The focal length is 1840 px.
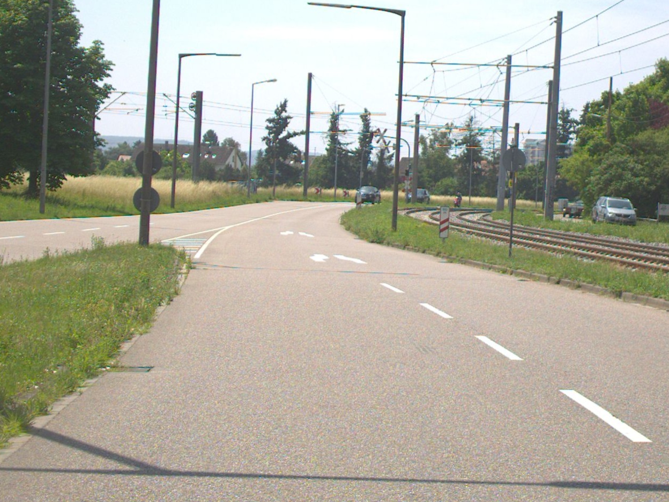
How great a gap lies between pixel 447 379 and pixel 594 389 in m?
1.30

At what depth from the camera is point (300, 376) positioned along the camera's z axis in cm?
1539

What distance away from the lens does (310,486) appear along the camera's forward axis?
9.54 metres

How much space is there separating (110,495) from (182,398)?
4.42m

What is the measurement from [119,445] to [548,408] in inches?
142

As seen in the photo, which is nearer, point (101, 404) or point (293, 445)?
point (293, 445)

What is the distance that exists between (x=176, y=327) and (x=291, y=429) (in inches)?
339

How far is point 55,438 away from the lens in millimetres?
11330

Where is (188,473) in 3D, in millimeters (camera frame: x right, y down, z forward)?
(-791, 1196, 10004)

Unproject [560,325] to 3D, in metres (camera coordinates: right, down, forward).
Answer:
(2.74, 0.90, 22.20)

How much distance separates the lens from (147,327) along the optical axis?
19.4 m

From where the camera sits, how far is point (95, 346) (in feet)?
53.6

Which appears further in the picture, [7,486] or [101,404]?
[101,404]

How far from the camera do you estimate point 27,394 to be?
12631 millimetres

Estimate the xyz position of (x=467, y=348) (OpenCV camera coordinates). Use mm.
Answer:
(1339, 980, 18498)

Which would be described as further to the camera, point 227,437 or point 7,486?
point 227,437

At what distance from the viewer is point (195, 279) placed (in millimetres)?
29030

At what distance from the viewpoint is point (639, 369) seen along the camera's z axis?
16534 millimetres

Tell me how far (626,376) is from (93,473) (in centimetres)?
709

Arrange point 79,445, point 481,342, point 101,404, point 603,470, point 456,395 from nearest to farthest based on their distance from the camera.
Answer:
point 603,470 → point 79,445 → point 101,404 → point 456,395 → point 481,342

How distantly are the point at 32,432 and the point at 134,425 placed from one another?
2.36 ft

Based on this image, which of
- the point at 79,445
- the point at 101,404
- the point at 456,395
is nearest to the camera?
the point at 79,445

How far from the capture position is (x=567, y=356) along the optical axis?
17849 mm
